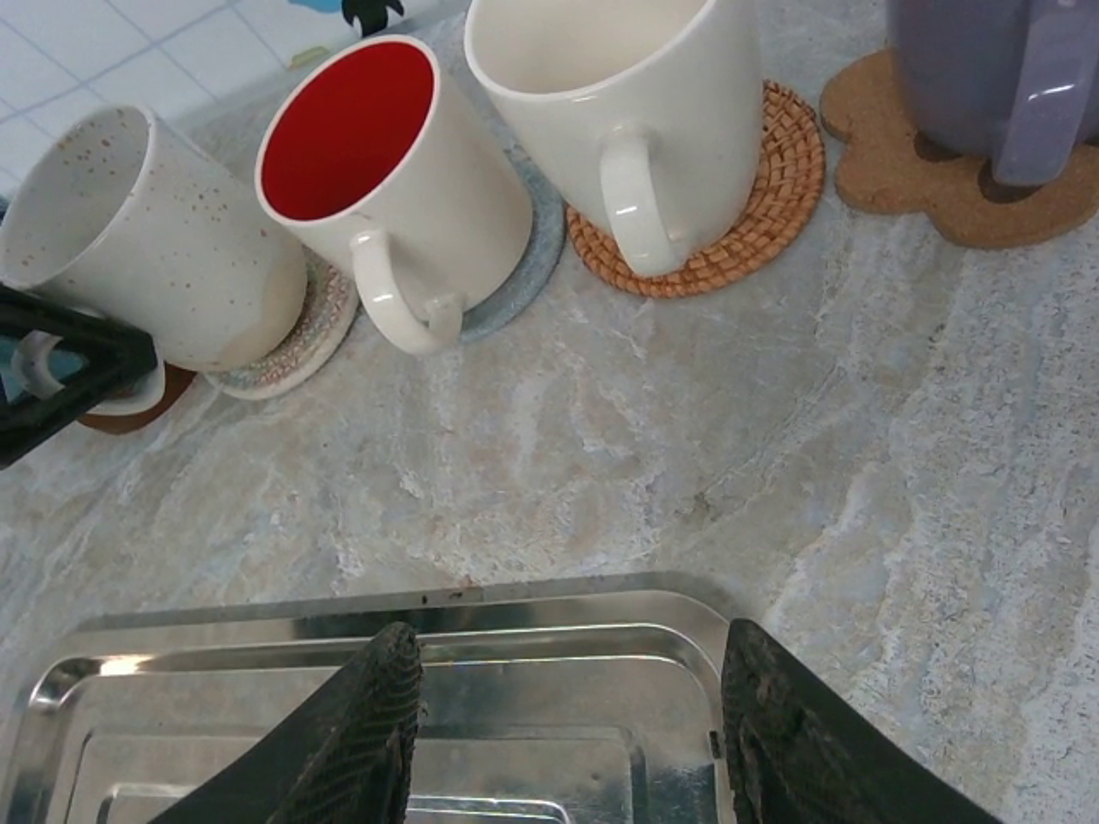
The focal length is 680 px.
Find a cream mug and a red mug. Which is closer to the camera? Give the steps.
Cream mug: at (629, 105), depth ≈ 17.5 cm
Red mug: at (394, 174), depth ≈ 22.2 cm
Comparison: 17.5 < 22.2
Closer: cream mug
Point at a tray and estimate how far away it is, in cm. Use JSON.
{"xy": [514, 625], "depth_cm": 23.4}
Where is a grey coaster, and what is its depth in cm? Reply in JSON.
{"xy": [524, 273], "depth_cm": 29.1}
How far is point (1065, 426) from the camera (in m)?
0.197
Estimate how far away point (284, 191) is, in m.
0.260
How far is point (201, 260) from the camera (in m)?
0.276
